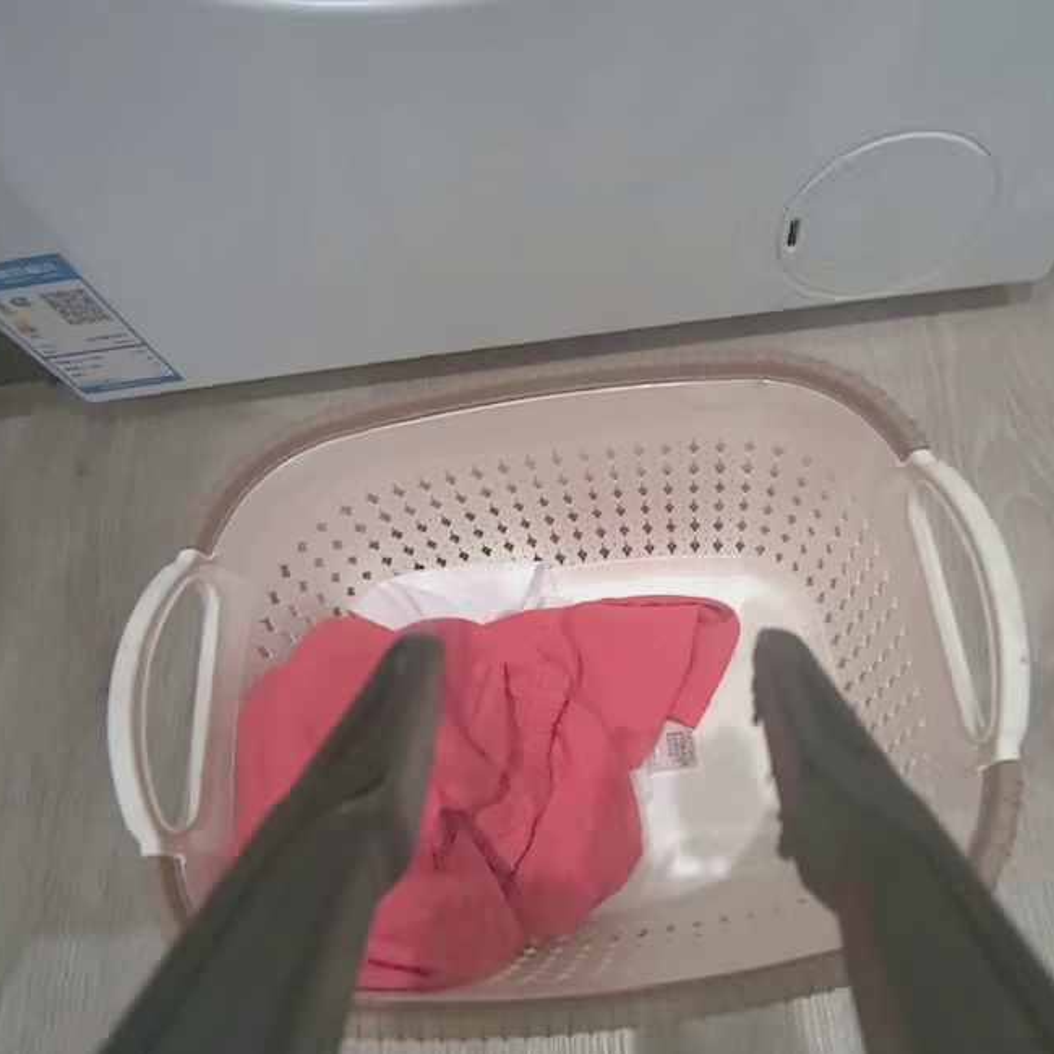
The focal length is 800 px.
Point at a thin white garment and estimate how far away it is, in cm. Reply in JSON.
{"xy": [448, 592], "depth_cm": 40.7}
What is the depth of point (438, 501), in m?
0.370
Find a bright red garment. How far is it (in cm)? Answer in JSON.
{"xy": [532, 762], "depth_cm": 33.8}
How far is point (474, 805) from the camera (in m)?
0.302
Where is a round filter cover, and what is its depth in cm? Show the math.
Pixel: (886, 209)
Opposite edges: (781, 230), (1001, 198)
Span in the image = √((1001 - 781)² + (230 - 198)²) = 222 px
Physical span ≈ 11.2 cm
Depth = focal length · physical span / span in the image = 800 · 11.2 / 222 = 40.4 cm
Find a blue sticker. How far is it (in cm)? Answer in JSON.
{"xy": [60, 325], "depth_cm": 42.9}
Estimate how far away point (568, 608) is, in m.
0.390
